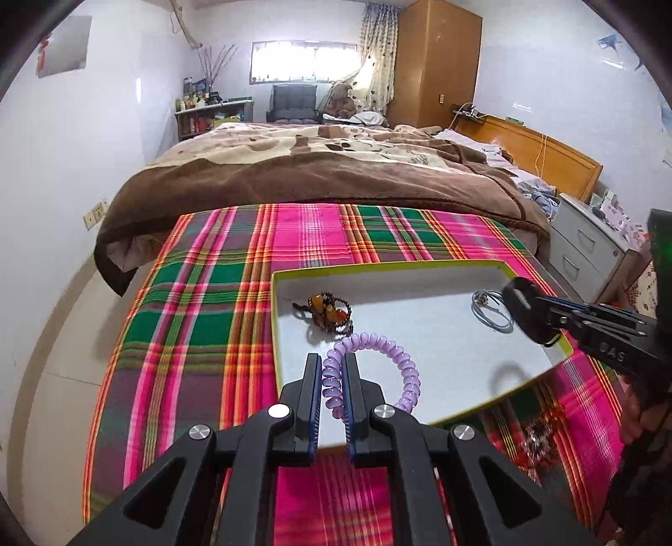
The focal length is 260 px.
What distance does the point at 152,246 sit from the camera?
0.684m

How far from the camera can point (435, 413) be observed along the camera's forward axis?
169 mm

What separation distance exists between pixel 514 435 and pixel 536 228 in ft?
3.286

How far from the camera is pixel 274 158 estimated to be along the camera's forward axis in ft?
2.338

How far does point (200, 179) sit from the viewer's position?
61.2 cm

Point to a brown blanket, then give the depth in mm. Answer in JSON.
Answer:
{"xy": [315, 168], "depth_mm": 726}

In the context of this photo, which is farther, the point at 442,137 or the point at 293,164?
the point at 442,137

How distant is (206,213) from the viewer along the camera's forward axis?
362 millimetres

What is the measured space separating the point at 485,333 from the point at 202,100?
2.919 metres

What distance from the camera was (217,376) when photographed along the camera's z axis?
0.178 metres

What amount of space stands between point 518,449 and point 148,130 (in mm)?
2469

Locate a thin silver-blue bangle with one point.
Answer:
(492, 313)

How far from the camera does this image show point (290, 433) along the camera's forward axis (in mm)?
69

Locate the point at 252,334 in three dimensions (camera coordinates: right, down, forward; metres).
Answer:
(-0.070, 0.035, 0.213)

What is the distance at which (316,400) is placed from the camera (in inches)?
3.27

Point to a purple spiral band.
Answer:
(378, 366)

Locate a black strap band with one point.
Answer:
(523, 294)

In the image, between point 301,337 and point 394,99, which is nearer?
point 301,337

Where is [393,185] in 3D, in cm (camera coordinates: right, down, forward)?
(18.1, -32.5, 71.3)

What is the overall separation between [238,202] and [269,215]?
31.4 centimetres

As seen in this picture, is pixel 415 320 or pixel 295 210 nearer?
pixel 415 320
